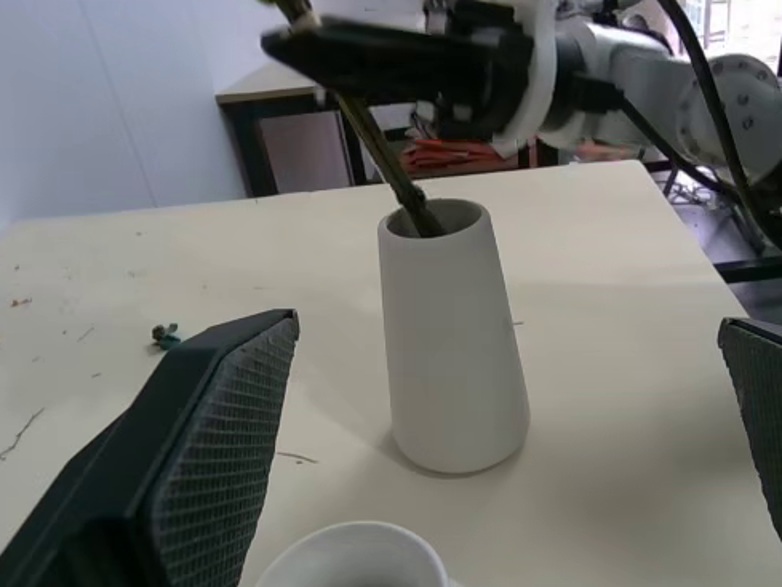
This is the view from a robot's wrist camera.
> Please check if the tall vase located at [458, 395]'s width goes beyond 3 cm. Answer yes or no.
Yes
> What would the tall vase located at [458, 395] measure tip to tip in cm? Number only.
15.1
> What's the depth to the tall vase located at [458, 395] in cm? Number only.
33.9
